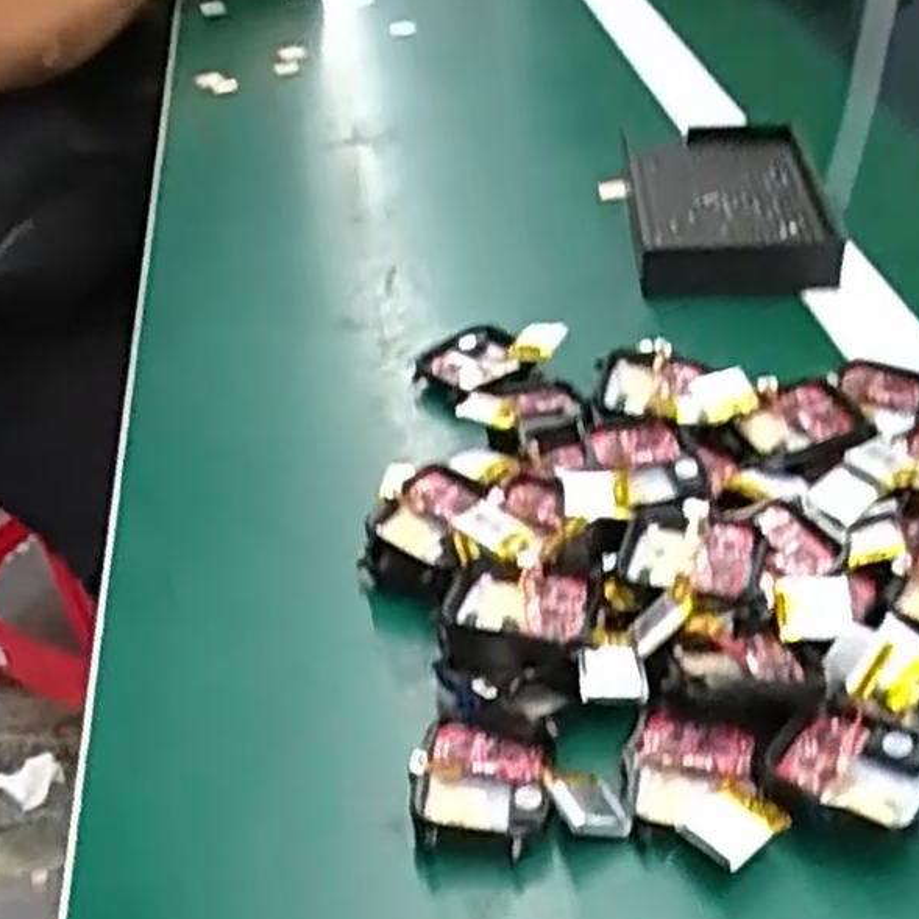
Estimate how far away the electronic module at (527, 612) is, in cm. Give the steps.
Edge pixels: (444, 605), (593, 620)
Real span ≈ 4.5 cm
Apparent span = sqrt((593 - 444)^2 + (620 - 605)^2) = 150 px
Focal length ≈ 1100 px
Depth = focal length * real span / apparent span = 1100 * 4.5 / 150 = 33.0 cm
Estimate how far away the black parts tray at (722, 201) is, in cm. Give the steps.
Edge pixels: (631, 233), (841, 235)
Real span ≈ 10.4 cm
Apparent span = sqrt((841 - 631)^2 + (235 - 233)^2) = 210 px
Depth = focal length * real span / apparent span = 1100 * 10.4 / 210 = 54.5 cm
